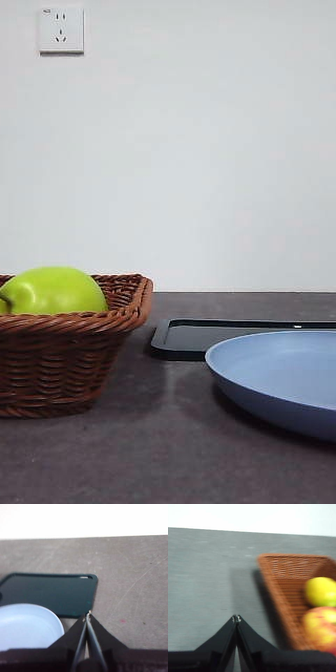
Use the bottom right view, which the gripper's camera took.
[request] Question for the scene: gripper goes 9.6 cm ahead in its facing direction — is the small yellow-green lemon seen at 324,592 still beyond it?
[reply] yep
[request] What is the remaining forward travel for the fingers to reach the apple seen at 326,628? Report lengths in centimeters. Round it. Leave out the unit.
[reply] 7
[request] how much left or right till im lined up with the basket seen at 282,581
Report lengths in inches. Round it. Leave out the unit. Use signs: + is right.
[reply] 4
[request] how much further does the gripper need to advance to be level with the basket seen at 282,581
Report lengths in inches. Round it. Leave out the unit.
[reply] 10
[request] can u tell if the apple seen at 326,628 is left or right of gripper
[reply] right
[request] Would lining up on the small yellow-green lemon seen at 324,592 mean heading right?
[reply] yep
